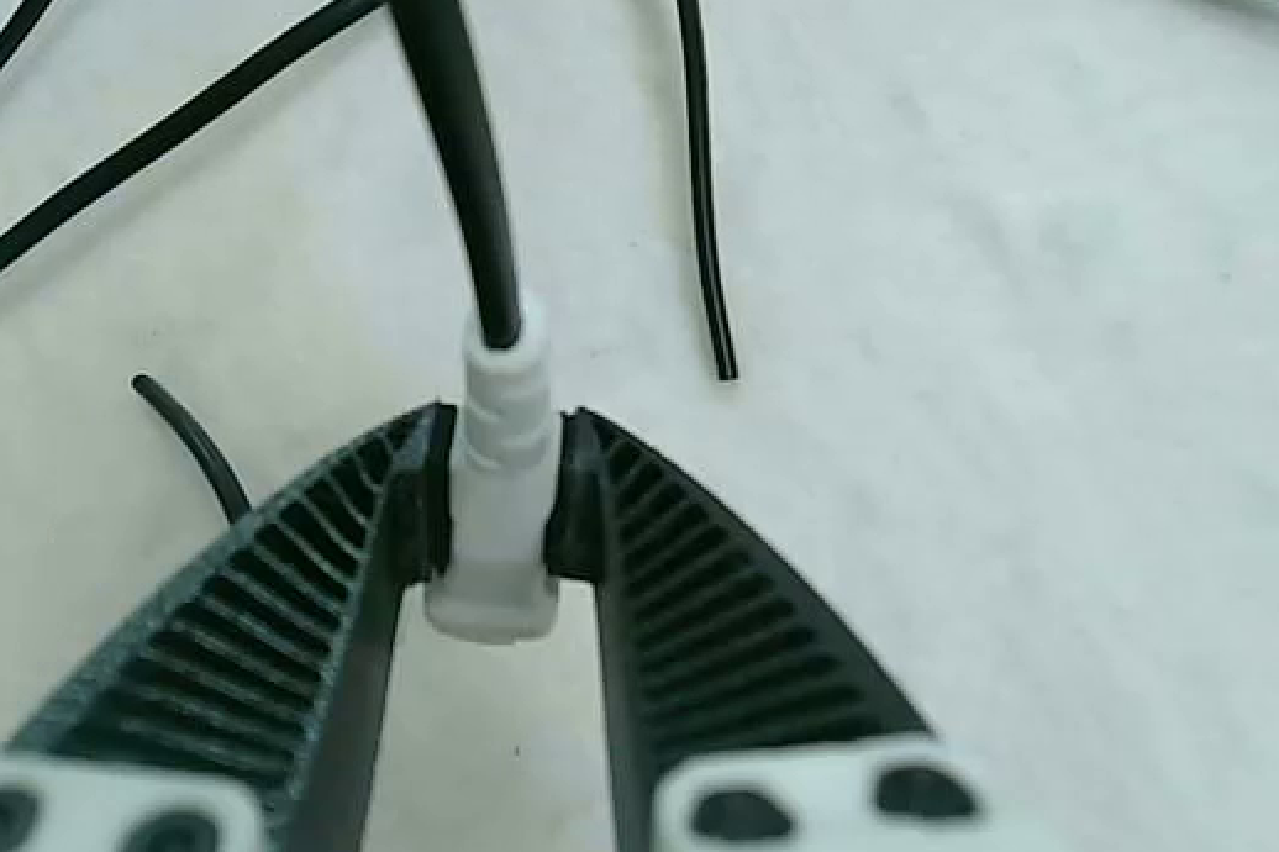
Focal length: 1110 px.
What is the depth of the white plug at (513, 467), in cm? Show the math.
Actual size ≈ 1.2 cm
Opposite edges: (449, 466), (555, 469)
Size in pixels = √((555 − 449)² + (469 − 466)²) = 106 px
Distance from the camera = focal length × actual size ÷ size in pixels = 1110 × 1.2 ÷ 106 = 12.6 cm
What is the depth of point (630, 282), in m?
0.188
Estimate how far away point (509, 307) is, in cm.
10.6
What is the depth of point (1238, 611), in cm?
15.5
